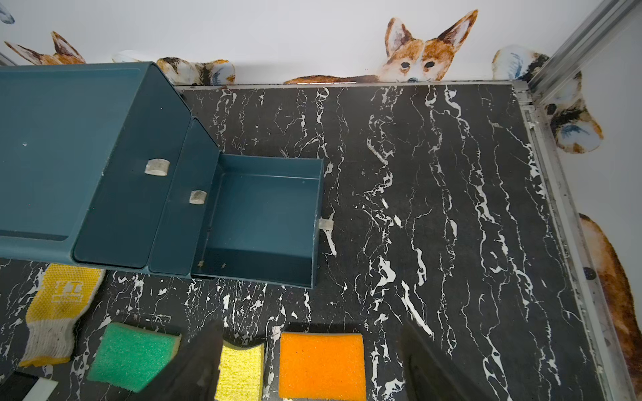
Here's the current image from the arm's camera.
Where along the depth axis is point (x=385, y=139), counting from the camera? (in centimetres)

42.9

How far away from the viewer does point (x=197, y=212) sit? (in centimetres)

31.1

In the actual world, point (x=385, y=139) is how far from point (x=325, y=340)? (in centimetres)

33.6

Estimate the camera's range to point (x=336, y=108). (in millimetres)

465

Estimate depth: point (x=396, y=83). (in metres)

0.479

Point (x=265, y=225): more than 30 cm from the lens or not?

yep

